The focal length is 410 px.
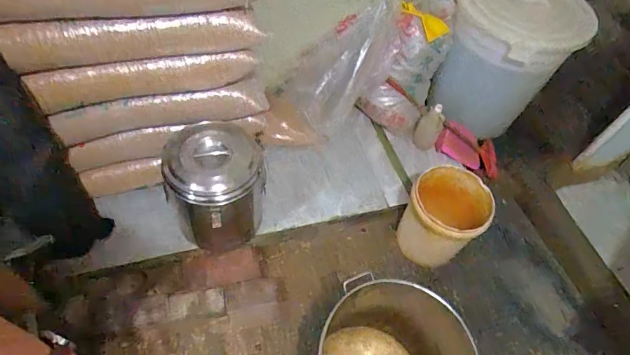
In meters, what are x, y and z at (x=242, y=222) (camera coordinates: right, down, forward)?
(-0.300, 0.187, 1.691)

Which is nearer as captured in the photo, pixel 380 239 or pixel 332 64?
pixel 380 239

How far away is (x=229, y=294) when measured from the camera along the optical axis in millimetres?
1573

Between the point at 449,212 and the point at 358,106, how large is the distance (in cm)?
64.9

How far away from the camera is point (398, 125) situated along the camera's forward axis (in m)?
2.04

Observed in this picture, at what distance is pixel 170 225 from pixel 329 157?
753 mm

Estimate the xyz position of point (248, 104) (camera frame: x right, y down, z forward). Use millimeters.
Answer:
(-253, -277, 1547)

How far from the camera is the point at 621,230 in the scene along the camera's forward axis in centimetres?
188.3

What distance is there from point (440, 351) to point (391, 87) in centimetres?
117.2

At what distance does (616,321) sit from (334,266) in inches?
43.28

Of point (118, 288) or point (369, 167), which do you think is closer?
point (118, 288)

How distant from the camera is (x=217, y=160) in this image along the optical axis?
4.300ft

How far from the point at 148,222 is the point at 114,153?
30.9 cm

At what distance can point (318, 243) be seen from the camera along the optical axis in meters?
1.72

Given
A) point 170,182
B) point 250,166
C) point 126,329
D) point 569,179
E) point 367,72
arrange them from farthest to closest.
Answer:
1. point 569,179
2. point 367,72
3. point 250,166
4. point 126,329
5. point 170,182

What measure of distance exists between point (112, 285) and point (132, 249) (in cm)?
18.0

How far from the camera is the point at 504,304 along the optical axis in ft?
5.52

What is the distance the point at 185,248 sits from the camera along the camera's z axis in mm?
1635

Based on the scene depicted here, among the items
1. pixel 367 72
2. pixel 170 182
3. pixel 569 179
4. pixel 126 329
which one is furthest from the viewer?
pixel 569 179

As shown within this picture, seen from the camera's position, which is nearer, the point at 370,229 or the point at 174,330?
the point at 174,330

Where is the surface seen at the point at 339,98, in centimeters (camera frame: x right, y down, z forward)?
(11.4, -37.2, 193.3)

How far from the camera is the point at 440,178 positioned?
1.67 meters

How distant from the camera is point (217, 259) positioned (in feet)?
5.37
